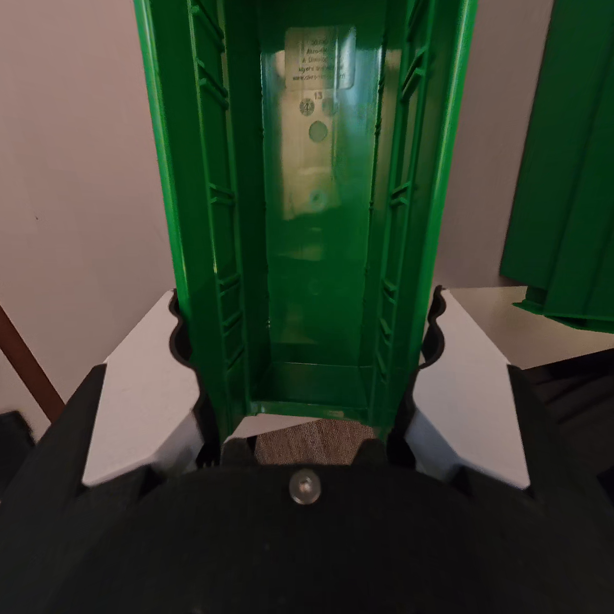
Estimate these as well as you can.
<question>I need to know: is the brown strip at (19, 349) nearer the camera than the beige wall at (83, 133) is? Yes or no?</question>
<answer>No</answer>
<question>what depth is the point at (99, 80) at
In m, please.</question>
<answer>It's roughly 0.164 meters from the lens.</answer>
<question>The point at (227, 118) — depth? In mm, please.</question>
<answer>130 millimeters from the camera.</answer>
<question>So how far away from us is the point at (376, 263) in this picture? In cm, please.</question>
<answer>Maybe 16.1 centimeters.</answer>
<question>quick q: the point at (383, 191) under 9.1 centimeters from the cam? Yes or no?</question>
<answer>No</answer>
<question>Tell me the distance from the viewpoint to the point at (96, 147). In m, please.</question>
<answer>0.175 meters or so.</answer>
